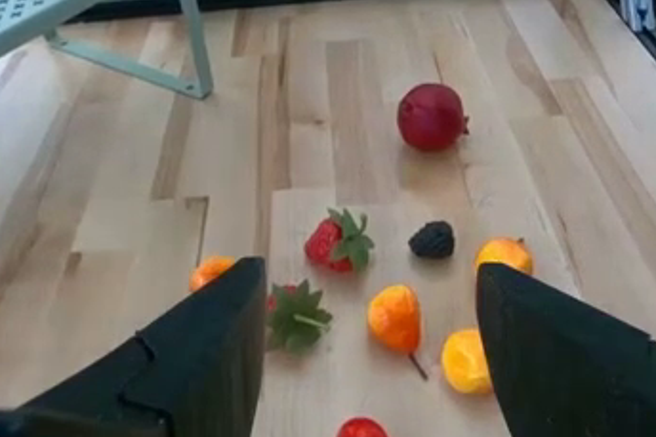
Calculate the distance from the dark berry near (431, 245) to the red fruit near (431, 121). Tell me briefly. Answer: approx 0.10 m
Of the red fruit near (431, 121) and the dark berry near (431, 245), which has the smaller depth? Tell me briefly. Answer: Pretty sure it's the dark berry.
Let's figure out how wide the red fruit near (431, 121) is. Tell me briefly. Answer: Around 0.05 m across.
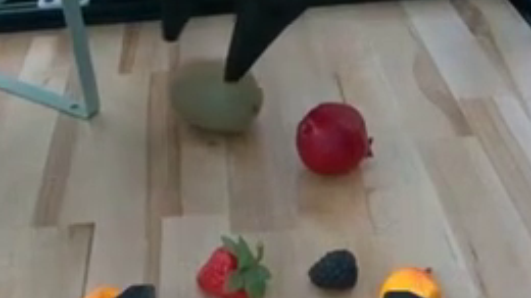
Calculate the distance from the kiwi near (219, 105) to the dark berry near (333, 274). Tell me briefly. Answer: approx 0.16 m
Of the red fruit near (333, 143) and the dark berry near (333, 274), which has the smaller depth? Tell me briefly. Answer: Pretty sure it's the dark berry.
